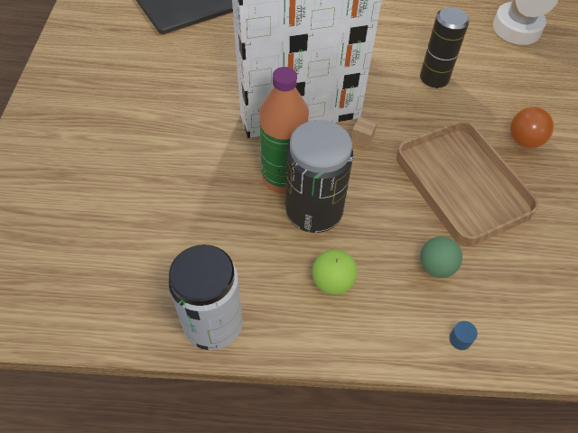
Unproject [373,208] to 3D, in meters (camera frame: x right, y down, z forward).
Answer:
(0.126, -0.012, 0.845)

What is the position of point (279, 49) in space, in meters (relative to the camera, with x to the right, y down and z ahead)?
(-0.013, -0.229, 0.781)

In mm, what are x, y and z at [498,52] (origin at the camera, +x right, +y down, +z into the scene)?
(393, -307, 1047)

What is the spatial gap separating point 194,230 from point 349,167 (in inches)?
9.68

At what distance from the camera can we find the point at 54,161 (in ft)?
2.892

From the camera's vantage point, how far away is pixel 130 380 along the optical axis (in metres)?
1.614

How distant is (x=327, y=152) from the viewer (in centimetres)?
70.5

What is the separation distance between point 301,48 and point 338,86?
0.342ft

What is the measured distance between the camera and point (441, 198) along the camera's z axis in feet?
2.805

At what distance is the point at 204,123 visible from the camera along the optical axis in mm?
931

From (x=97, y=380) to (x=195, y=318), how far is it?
1117mm

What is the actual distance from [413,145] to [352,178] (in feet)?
0.389

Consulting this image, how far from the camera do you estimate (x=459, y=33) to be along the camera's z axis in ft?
2.916

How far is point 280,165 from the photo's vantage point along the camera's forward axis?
80.2cm

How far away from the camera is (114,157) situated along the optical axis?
888 millimetres

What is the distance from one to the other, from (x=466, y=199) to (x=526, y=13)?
16.06 inches

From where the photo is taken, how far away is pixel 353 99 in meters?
0.903

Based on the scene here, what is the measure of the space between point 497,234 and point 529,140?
173 mm
